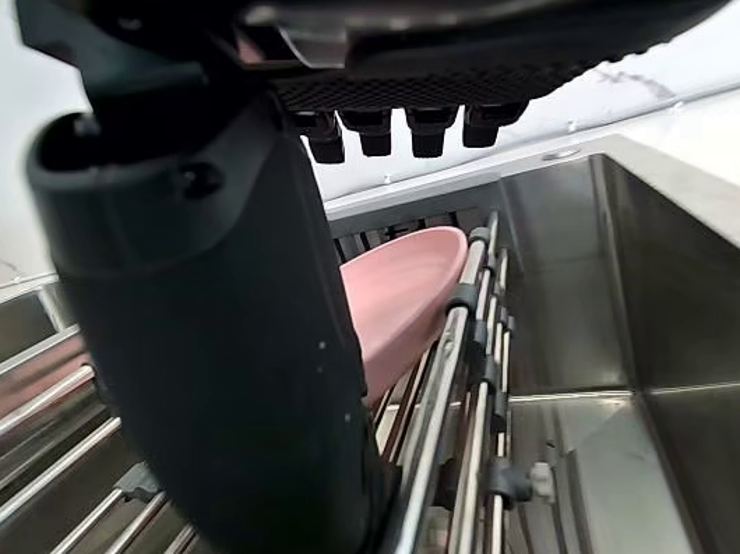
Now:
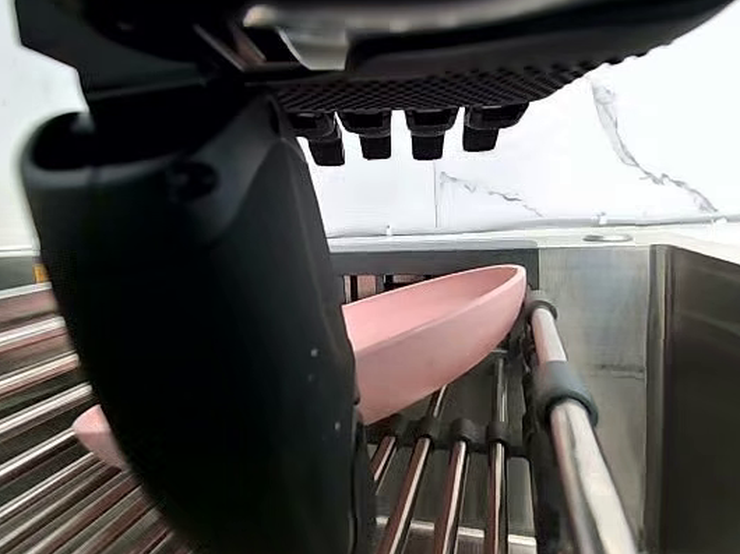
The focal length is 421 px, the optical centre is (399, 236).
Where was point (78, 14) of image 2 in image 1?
on the gripper
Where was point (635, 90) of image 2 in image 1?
out of view
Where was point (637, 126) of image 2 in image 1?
hidden
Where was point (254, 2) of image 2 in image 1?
on the gripper
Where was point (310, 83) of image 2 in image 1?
on the gripper
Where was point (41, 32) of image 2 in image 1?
on the gripper
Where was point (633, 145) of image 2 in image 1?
hidden
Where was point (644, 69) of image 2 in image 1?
out of view
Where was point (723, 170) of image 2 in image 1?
[675, 56]
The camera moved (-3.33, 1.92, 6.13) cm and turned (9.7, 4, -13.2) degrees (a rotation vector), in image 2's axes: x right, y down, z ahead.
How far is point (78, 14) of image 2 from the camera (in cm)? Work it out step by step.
Match in image 1: it moves with the camera, so can't triangulate
Depth by eye ≈ 4.7 cm
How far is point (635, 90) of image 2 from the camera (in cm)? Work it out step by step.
Match in image 1: out of view, so can't triangulate
Depth by eye ≈ 39.8 cm
